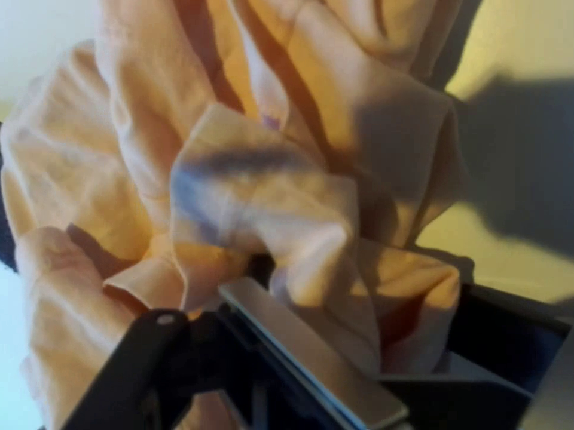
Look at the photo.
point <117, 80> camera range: 13 centimetres
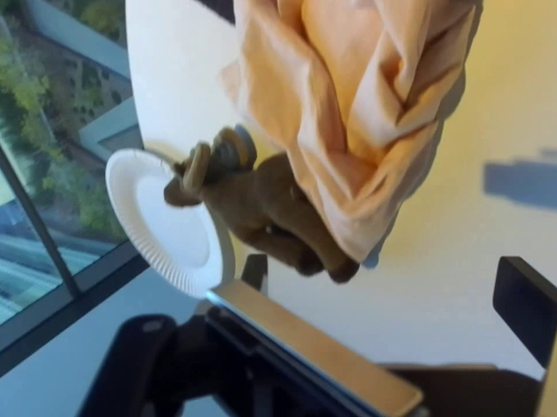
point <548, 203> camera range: 27 centimetres
